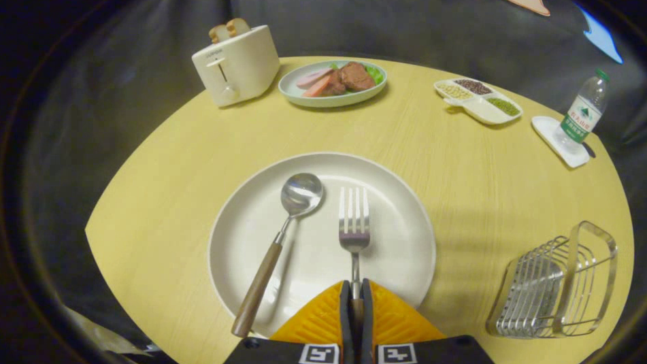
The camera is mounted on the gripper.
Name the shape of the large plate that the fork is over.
Round
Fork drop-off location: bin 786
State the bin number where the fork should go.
Bin 786
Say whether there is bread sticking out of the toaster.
Yes, there is.
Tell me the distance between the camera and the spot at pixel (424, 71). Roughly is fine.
46 centimeters
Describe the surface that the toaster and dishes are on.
A yellow tabletop
